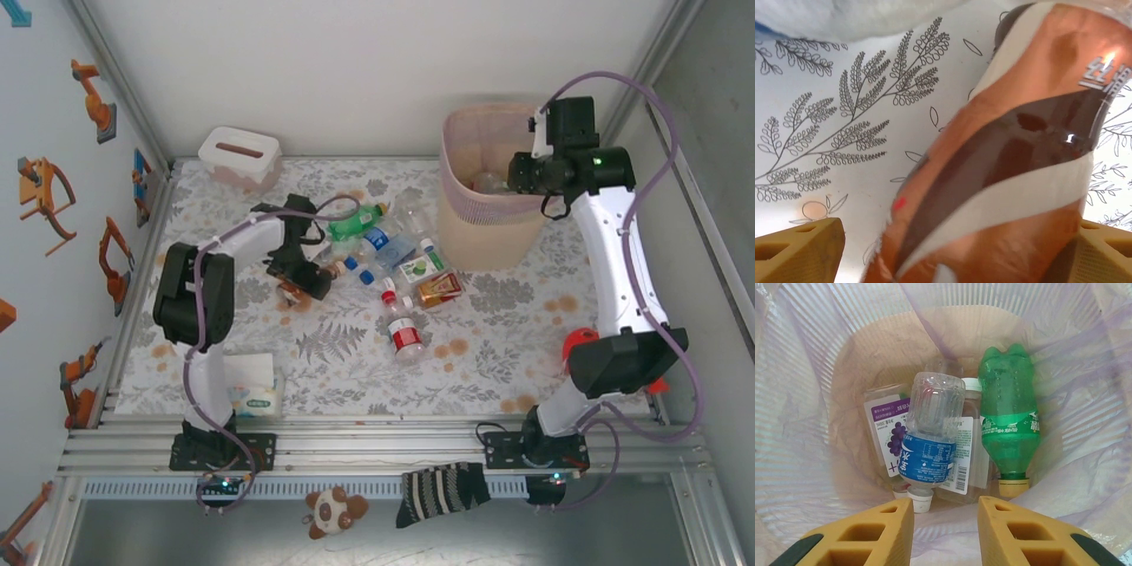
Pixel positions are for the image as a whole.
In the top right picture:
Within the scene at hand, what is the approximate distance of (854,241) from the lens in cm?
11.4

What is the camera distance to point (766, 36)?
3.05 inches

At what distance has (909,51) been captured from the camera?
0.266 ft

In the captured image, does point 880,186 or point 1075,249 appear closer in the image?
point 1075,249

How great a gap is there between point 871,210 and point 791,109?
5.4 centimetres

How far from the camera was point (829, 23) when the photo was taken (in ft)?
0.251

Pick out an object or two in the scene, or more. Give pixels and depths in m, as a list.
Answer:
- brown-label bottle (1014, 153): 0.061 m

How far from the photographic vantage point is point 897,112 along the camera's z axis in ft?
0.294

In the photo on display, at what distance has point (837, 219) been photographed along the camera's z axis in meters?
0.090

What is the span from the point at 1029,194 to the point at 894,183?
60 mm

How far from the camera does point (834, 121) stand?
3.54 inches

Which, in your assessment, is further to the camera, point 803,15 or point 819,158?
point 819,158

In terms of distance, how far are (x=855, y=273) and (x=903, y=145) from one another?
0.080 meters

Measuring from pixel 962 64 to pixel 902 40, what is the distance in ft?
0.074

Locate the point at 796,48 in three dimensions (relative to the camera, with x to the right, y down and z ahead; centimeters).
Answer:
(-5.0, -3.2, 7.9)

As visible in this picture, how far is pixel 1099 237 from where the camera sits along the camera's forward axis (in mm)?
70

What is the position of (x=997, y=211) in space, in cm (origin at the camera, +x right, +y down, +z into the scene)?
(1.5, 1.8, 6.1)

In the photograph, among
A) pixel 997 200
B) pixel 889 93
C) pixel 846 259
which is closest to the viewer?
pixel 997 200
